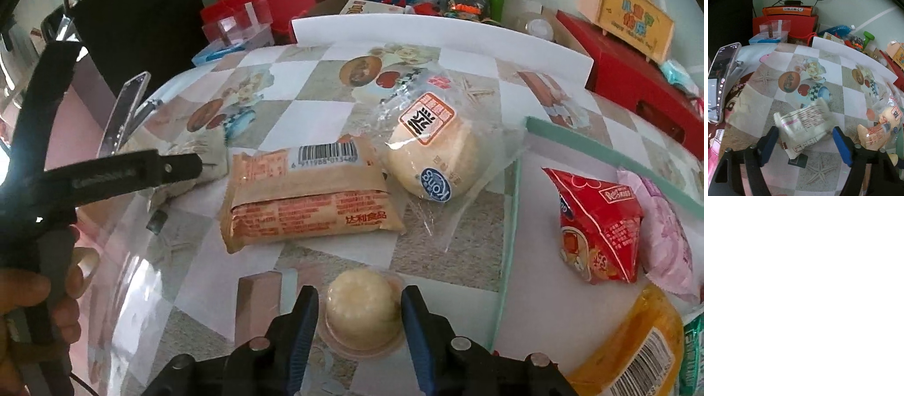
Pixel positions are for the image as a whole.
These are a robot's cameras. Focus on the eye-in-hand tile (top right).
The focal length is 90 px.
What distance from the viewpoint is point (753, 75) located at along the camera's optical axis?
0.448ft

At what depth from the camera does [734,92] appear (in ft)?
0.46

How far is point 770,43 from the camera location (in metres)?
0.27

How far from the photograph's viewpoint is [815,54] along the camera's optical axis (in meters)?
0.22

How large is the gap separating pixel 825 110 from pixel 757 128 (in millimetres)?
101

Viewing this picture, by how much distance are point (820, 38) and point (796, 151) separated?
0.30 m

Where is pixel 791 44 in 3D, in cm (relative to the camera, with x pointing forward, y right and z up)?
(23.0, -3.9, 15.2)

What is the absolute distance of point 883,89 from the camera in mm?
215

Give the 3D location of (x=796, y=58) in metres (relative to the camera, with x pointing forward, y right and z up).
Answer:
(0.205, -0.021, 0.095)

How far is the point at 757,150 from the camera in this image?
0.207 ft

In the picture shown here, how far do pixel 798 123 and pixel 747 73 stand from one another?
0.16 meters

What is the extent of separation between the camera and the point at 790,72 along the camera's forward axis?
181 mm

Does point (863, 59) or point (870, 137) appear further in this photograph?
point (863, 59)

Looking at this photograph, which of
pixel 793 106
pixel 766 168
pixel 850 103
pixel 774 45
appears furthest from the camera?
pixel 774 45

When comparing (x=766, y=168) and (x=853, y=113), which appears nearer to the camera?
(x=766, y=168)

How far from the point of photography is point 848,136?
132 mm

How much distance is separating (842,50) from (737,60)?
0.31 meters
